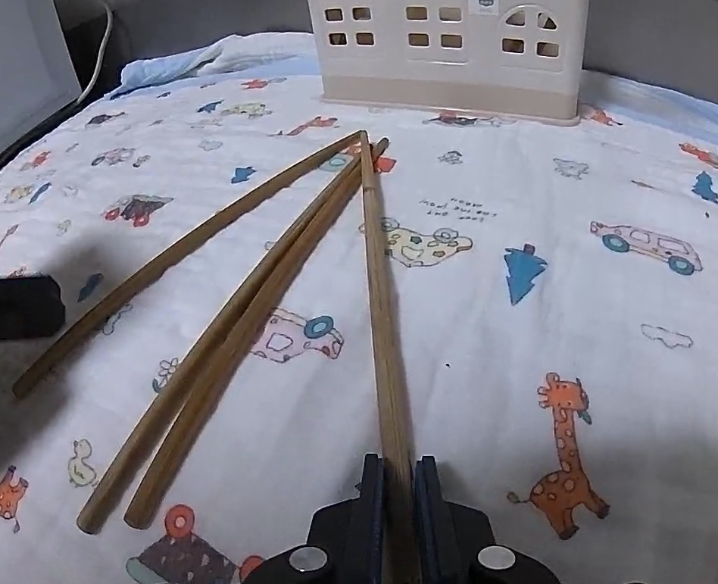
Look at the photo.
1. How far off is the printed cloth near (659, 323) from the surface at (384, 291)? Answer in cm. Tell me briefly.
Straight line: 10.7 cm.
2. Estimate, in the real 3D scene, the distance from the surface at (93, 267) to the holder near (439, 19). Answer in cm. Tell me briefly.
approx 25.3 cm
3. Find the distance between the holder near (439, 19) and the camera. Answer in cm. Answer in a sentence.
I'd say 26.2 cm.
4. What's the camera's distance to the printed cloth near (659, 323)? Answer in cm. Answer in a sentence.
That's 15.1 cm.
